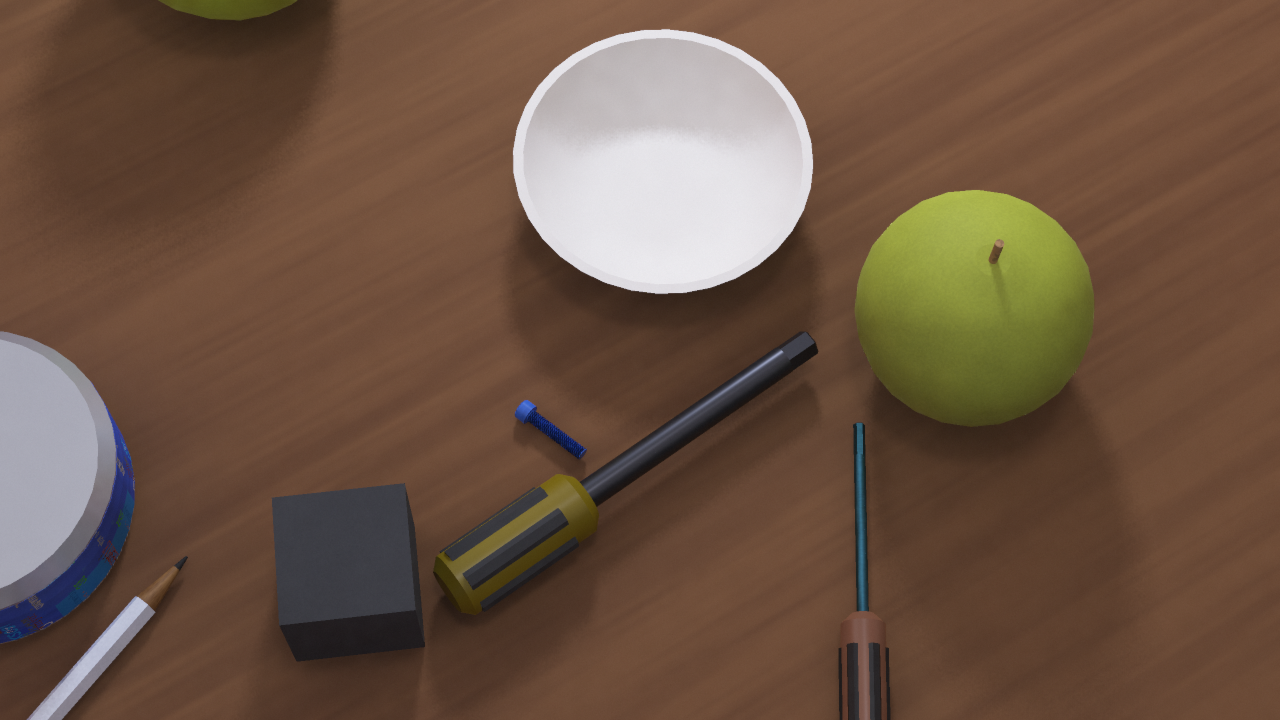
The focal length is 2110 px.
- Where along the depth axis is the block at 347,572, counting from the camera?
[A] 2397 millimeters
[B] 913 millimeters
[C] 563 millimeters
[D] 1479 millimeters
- [C]
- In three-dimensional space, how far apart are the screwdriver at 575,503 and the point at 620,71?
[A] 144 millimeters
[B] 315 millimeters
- [A]
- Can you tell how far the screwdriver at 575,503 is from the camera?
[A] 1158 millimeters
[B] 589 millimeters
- [B]
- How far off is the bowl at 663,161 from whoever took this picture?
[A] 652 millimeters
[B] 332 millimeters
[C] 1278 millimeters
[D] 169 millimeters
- [A]
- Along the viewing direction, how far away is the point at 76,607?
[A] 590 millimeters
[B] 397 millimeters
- [A]
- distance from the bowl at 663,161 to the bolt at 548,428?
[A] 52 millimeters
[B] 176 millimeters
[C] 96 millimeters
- [C]
